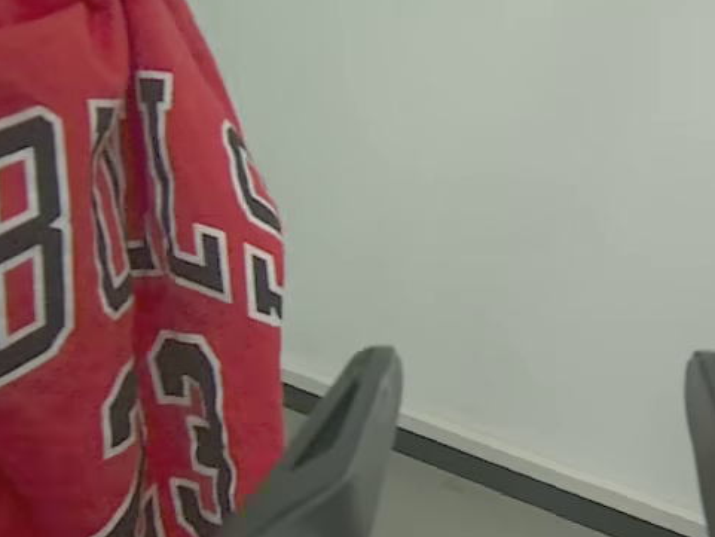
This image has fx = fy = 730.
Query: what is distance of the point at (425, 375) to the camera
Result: Looks like 90.9cm.
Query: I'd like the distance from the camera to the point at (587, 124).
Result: The depth is 68.9cm.
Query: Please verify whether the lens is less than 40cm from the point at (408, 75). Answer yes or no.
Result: No.
